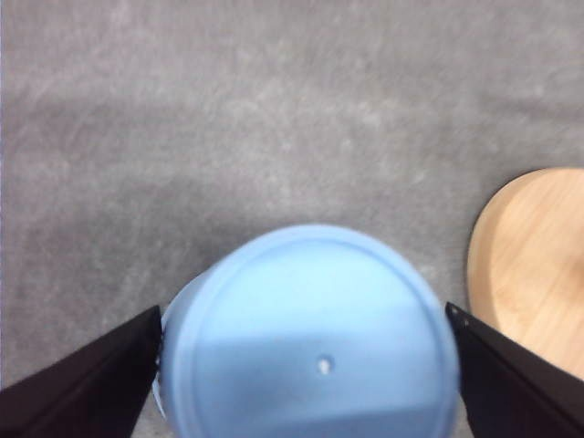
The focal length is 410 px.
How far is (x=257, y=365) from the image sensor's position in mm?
83

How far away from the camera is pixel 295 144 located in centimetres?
22.0

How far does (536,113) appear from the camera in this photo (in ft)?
0.86

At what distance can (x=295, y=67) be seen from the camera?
23.5cm

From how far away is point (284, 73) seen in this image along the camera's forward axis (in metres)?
0.23

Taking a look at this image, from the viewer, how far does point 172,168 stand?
0.660ft

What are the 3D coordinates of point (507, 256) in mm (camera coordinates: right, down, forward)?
(104, 20, 212)

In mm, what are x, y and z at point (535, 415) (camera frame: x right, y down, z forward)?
(45, 39, 81)

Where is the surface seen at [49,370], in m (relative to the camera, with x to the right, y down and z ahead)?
(-0.053, 0.032, 0.087)

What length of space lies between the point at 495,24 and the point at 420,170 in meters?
0.13

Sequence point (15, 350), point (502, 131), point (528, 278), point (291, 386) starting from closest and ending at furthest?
point (291, 386)
point (15, 350)
point (528, 278)
point (502, 131)

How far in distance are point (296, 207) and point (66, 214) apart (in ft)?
0.34

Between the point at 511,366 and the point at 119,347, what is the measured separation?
0.09 meters

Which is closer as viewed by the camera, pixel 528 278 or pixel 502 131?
pixel 528 278

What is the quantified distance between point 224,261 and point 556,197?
21.3cm

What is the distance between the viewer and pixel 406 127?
0.24 meters

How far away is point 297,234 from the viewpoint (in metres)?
0.09

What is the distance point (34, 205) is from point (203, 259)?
76 mm

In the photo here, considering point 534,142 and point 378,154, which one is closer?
point 378,154

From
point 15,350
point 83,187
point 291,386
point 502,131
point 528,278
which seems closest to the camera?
point 291,386

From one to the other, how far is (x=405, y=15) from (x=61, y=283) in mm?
245

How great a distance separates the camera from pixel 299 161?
21.7 centimetres

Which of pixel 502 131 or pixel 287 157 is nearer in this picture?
pixel 287 157
